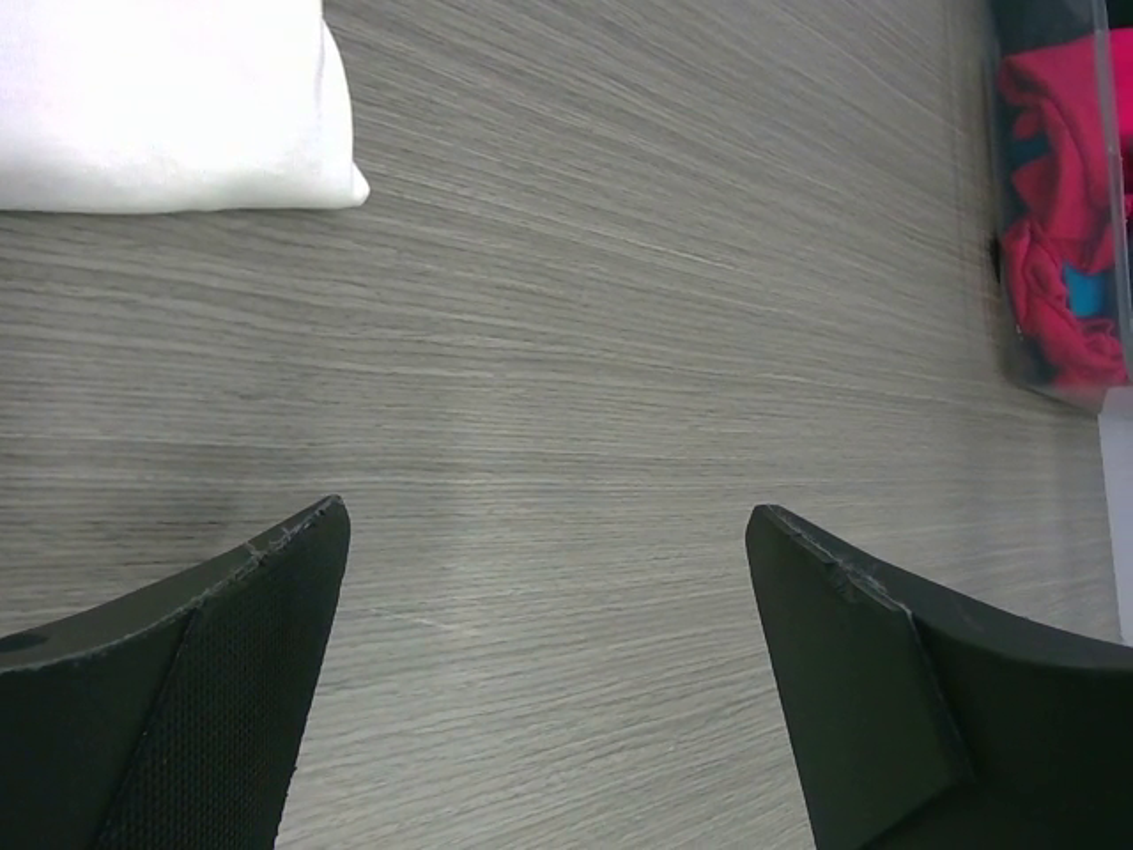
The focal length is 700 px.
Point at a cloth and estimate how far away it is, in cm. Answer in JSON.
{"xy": [1048, 84], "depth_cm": 54.4}
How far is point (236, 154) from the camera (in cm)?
18.1
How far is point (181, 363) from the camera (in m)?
0.190
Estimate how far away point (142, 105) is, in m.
0.166
